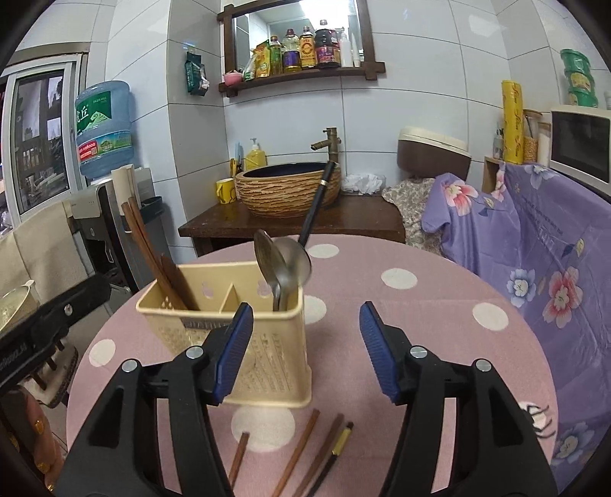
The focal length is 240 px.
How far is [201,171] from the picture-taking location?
91.1cm

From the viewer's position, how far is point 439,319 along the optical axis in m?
0.309

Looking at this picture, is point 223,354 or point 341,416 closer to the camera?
point 223,354

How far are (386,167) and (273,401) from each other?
1.005 m

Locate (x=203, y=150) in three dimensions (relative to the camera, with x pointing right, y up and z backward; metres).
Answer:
(-0.450, 0.423, -0.901)

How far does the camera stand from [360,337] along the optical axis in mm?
305

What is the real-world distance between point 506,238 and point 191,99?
4.140 feet

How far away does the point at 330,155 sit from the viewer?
0.924 m

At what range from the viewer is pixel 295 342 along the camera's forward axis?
0.163 meters

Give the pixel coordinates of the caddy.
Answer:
(229, 325)

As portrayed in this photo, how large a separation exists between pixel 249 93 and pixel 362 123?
1.828ft

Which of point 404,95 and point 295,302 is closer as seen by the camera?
point 295,302

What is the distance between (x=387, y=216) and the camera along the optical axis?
0.712 metres

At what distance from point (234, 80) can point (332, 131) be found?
0.516 meters

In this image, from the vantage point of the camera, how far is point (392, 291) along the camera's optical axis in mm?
389

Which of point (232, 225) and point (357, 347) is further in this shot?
point (232, 225)

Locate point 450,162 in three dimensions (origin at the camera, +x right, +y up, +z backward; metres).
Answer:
(0.512, 0.300, -0.682)

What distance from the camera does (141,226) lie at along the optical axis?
0.182 meters
